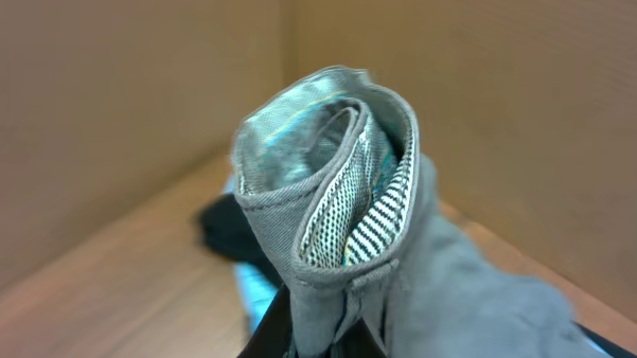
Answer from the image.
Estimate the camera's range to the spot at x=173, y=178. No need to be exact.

570 mm

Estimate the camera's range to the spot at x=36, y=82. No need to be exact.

345 mm

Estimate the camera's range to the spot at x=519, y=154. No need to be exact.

428 mm

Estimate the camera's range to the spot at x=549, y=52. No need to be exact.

349 mm

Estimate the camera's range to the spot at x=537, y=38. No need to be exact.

350 mm

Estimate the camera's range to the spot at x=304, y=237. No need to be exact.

70 mm

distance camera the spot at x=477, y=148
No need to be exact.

465 mm

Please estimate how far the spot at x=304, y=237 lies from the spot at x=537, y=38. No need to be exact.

392 mm

